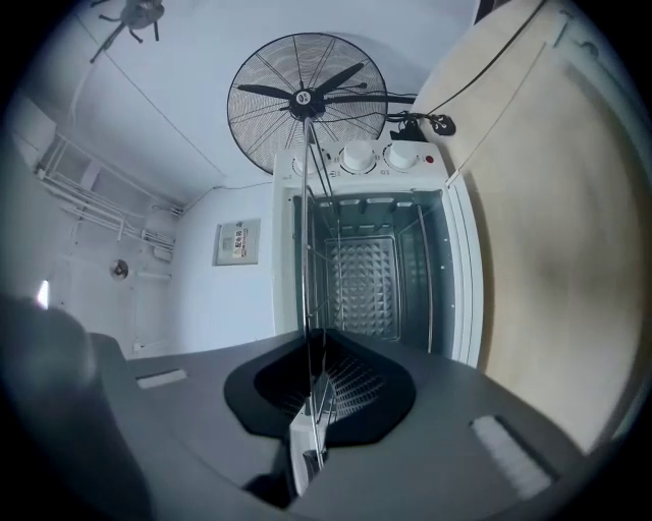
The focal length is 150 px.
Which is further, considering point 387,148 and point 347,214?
point 347,214

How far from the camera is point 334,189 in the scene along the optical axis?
19.5cm

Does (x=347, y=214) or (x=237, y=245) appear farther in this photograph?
(x=237, y=245)

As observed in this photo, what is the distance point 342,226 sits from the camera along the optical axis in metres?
0.340

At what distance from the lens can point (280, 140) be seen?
0.630 m

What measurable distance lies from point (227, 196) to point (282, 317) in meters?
1.831

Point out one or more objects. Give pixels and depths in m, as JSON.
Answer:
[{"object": "toaster oven", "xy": [366, 285], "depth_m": 0.406}]

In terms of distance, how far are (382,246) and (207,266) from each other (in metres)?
1.665

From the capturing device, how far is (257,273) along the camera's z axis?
4.145 feet

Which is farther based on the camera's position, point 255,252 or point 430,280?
point 255,252

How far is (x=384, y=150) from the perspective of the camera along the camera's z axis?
179mm

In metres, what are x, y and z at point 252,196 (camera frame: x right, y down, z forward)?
(-0.758, -0.607, 1.430)

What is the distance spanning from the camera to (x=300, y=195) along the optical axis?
0.656ft

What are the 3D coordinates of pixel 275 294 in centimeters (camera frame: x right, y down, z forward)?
(-6.0, 4.5, 17.5)

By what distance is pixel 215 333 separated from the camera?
1.186 metres

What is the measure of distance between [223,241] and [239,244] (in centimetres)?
22.7

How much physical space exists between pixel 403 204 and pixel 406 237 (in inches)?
5.61

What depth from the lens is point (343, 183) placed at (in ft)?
0.617
